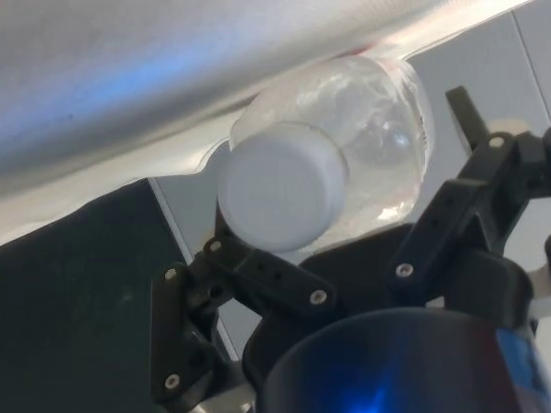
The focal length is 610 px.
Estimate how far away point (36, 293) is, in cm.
98.4
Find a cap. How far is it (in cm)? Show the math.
Position in the image: (280, 190)
Endpoints: (238, 143), (325, 230)
Size in pixels = sqrt((325 - 238)^2 + (230 - 143)^2) = 123 px
Actual size: about 3.0 cm
Distance from the camera = focal length * actual size / size in pixels = 610 * 3.0 / 123 = 14.9 cm
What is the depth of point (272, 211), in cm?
15.3
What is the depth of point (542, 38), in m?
1.038
